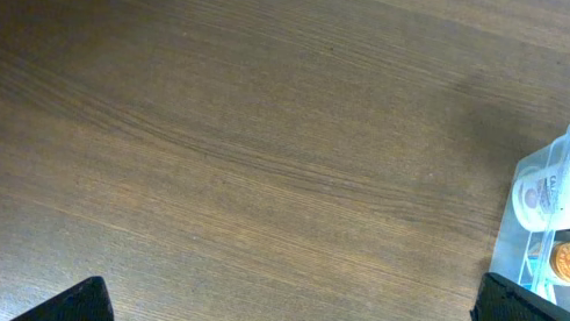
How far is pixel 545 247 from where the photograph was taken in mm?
319

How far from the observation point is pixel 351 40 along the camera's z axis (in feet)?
1.591

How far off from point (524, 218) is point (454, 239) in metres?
0.078

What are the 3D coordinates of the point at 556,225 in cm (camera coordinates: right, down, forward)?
(24.2, 5.7, 32.4)

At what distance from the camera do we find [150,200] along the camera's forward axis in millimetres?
424

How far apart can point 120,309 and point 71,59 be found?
1.000 ft

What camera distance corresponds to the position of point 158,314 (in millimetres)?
391

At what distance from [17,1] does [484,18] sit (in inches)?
24.20

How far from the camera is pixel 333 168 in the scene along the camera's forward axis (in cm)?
43.7

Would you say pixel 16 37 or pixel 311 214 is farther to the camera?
pixel 16 37

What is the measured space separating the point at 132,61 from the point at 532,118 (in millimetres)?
502

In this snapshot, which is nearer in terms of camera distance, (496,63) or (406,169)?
(406,169)

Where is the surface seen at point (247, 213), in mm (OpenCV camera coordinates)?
(-41, 59, 422)

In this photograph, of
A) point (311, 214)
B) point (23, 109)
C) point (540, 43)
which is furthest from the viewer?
point (540, 43)

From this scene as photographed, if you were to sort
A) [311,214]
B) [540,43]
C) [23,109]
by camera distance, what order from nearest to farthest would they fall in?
[311,214] < [23,109] < [540,43]

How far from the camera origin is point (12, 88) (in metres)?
0.460

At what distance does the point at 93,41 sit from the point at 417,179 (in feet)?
1.423

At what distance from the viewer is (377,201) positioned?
0.426 m

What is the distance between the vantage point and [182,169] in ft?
1.428

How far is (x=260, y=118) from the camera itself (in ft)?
1.488

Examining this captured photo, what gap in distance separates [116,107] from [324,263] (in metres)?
0.303

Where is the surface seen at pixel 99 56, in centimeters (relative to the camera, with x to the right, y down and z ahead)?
(-23.1, -12.9, 47.5)

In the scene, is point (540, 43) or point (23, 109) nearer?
point (23, 109)
